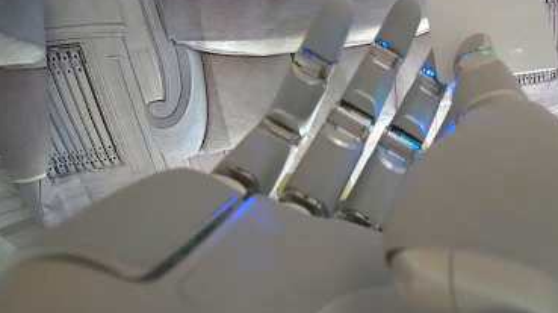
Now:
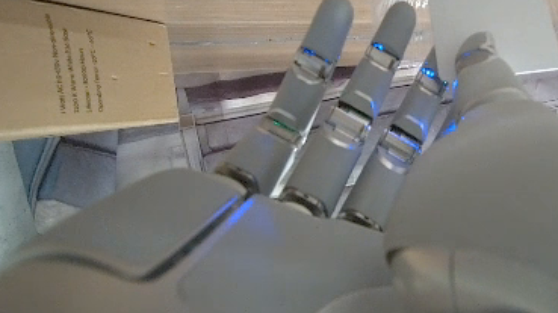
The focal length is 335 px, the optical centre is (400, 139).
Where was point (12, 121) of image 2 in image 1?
out of view
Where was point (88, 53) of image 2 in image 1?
out of view
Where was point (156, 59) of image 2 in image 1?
out of view
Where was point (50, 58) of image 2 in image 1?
out of view
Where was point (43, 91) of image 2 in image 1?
out of view
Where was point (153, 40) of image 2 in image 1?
out of view
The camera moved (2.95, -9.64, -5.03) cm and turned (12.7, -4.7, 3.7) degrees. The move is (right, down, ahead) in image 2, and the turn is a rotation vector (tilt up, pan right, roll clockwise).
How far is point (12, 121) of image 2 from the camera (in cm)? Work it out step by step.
Same point in image 1: out of view, so can't triangulate
Estimated depth ≈ 21.5 cm
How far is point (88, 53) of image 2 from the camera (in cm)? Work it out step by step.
Same point in image 1: out of view, so can't triangulate
Estimated depth ≈ 25.3 cm
